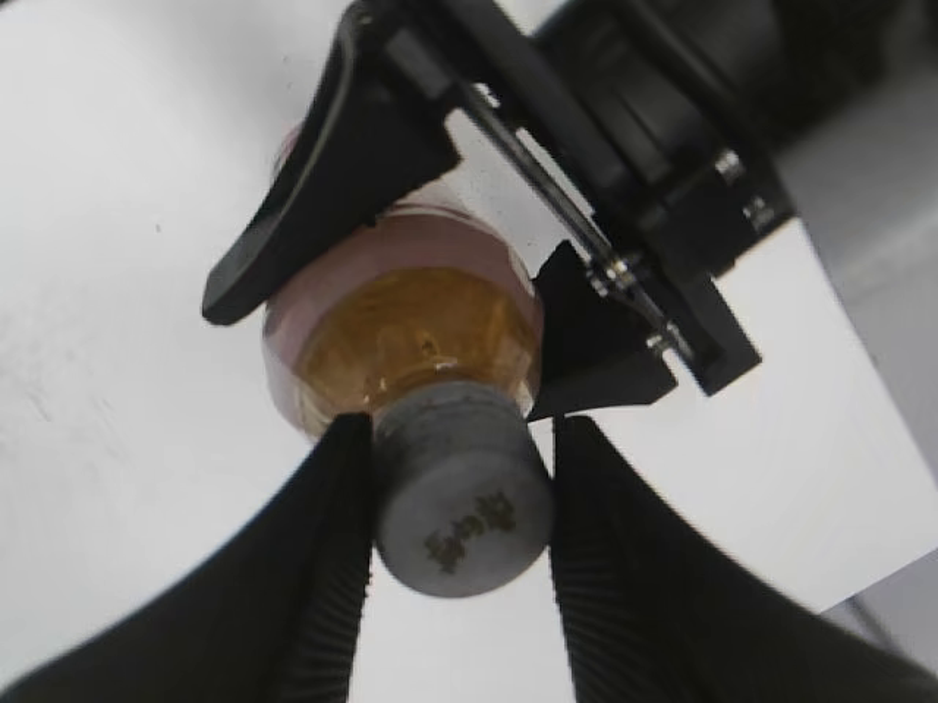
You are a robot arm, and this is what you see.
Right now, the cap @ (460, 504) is 15 mm from the gripper tips.
